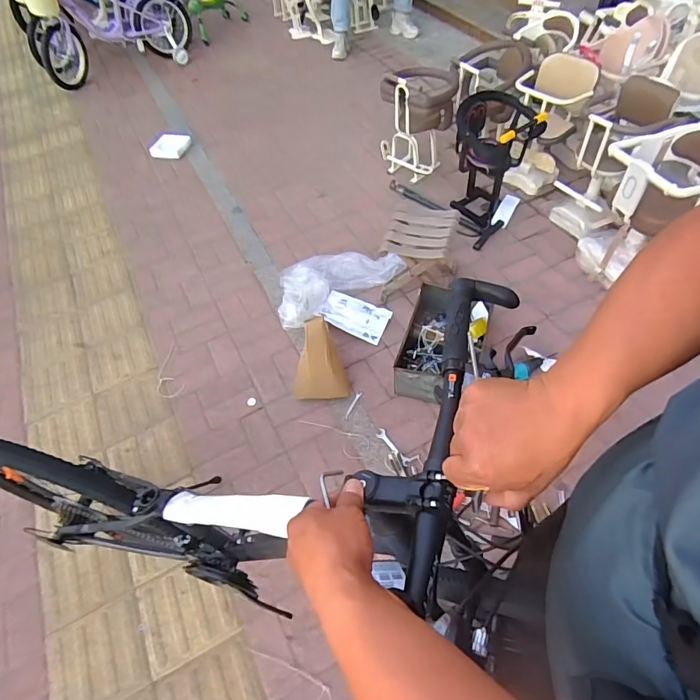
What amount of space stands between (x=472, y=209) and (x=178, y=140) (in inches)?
67.20

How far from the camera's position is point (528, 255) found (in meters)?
1.821

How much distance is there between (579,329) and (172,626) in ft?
5.283

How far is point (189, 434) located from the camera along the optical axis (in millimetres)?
1493

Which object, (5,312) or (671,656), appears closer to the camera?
(671,656)

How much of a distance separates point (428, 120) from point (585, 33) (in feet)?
2.527

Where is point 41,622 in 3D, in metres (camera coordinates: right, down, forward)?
(-0.827, 0.732, 1.193)

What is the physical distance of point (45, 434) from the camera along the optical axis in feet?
5.050

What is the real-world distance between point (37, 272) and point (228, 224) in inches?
34.47

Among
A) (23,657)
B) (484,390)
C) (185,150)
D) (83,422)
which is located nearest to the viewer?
(484,390)

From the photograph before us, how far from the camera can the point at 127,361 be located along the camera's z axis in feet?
5.556

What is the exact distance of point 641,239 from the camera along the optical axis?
1.602m

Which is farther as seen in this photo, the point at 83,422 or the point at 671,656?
the point at 83,422

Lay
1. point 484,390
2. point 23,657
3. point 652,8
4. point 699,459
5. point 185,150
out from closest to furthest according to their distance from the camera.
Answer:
point 699,459 → point 484,390 → point 23,657 → point 652,8 → point 185,150

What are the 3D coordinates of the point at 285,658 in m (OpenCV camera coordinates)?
(-0.163, 0.783, 1.107)

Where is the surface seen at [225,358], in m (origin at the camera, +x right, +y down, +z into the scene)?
(-0.478, 0.032, 1.708)

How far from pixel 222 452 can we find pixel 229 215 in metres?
1.249

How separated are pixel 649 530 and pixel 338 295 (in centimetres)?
154.8

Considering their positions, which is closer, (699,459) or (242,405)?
(699,459)

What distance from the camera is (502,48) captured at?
1979 millimetres

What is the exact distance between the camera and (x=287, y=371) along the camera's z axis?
5.339ft

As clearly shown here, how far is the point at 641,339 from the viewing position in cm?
32.6

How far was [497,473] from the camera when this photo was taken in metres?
0.339
